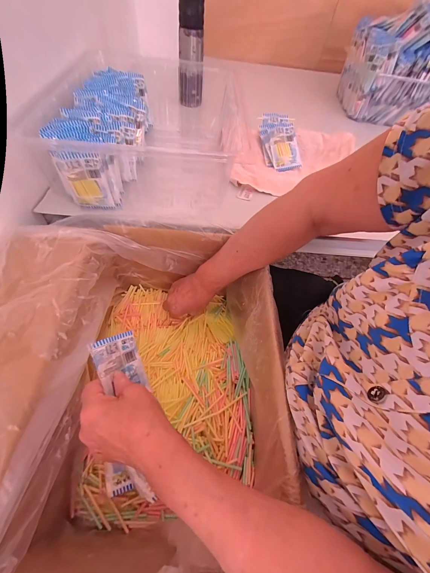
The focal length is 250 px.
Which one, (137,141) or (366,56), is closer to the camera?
(137,141)

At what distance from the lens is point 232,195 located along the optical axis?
0.51 m

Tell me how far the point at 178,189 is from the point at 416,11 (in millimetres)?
844

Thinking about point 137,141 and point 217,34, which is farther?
point 217,34

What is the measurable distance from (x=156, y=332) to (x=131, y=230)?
0.651 feet

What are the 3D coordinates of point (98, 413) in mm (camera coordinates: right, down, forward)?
(-111, 122, 238)

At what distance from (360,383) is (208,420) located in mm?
256

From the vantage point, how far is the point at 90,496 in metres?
0.33

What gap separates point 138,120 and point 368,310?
0.55 m

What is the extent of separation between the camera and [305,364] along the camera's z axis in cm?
26.7

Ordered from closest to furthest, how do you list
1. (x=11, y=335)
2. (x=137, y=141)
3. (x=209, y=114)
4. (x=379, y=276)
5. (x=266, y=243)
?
1. (x=379, y=276)
2. (x=11, y=335)
3. (x=266, y=243)
4. (x=137, y=141)
5. (x=209, y=114)

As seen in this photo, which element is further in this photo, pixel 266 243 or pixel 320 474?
pixel 266 243

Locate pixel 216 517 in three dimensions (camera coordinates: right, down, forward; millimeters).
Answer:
(1, 177, 191)

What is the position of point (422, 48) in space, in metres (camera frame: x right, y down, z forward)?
(0.562, -0.645, 0.676)

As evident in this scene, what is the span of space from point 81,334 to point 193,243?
0.725 ft

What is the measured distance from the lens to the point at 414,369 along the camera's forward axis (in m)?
0.19

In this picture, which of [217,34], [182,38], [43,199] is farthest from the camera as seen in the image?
[217,34]

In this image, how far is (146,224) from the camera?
1.313ft

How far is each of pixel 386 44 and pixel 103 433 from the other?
1.06 m

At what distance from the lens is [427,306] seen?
0.585 feet

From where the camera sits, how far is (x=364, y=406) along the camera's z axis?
0.682 ft

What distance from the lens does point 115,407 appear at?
0.24 meters

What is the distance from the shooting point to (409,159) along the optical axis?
0.19 m
